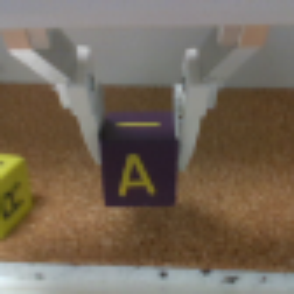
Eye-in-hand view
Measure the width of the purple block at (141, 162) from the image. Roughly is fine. roughly 37 millimeters
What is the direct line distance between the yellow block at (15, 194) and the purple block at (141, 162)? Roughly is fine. roughly 77 millimeters
